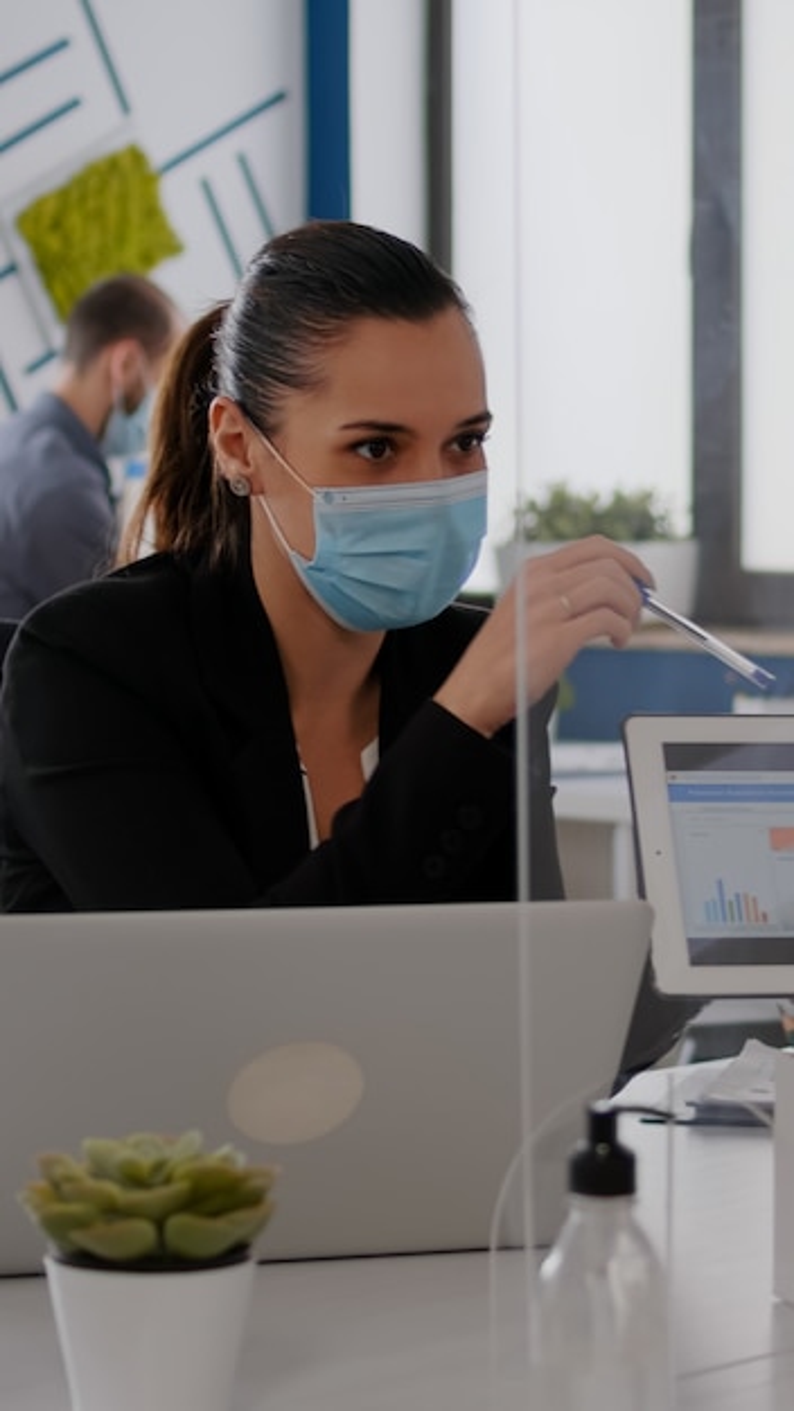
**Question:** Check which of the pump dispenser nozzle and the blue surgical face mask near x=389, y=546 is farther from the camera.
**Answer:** blue surgical face mask

